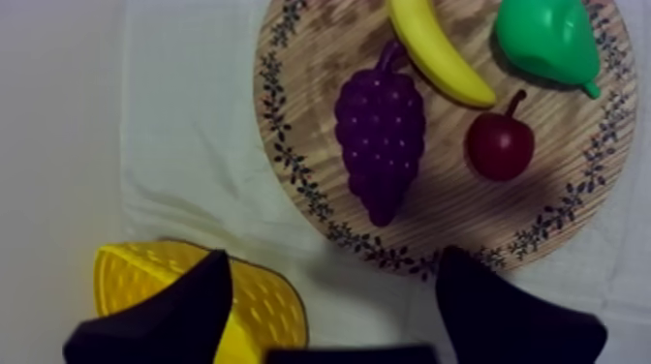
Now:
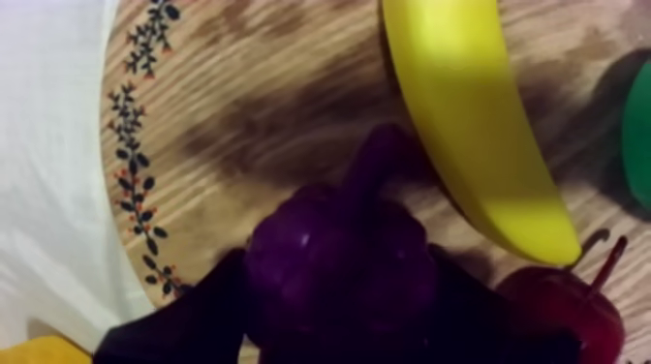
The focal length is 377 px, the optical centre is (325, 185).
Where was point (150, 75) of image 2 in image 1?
[285, 46]
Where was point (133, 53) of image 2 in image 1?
[275, 37]
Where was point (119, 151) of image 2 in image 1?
[265, 86]
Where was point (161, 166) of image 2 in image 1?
[290, 91]
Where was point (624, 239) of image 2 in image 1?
[523, 93]
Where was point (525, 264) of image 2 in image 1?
[476, 116]
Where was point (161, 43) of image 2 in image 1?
[290, 31]
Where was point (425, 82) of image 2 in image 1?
[401, 26]
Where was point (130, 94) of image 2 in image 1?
[273, 56]
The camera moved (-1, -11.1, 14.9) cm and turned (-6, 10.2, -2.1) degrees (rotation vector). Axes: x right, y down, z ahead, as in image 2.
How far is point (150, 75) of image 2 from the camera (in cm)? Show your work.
In image 1: (285, 46)
Lens distortion: too large to triangulate
Depth by eye ~ 14.4 cm
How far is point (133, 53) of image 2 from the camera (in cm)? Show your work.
In image 1: (275, 37)
Lens distortion: too large to triangulate
Depth by eye ~ 14.2 cm
